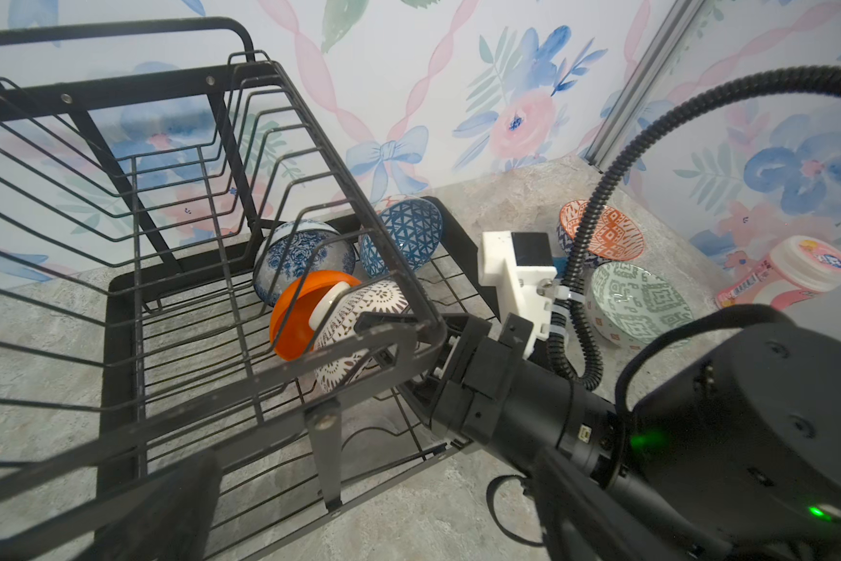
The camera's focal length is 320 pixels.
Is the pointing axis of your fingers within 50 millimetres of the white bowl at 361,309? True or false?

True.

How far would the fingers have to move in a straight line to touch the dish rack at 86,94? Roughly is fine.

Distance from the claw tips to the dish rack at 86,94 is estimated at 30 centimetres.

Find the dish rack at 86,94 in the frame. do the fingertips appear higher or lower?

The fingertips are lower in the frame.

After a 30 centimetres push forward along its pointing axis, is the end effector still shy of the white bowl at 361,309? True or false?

False.

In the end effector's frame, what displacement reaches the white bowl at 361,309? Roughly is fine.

The hand-frame displacement from the fingertips to the white bowl at 361,309 is 1 centimetre to the left, 4 centimetres down and 15 centimetres forward.

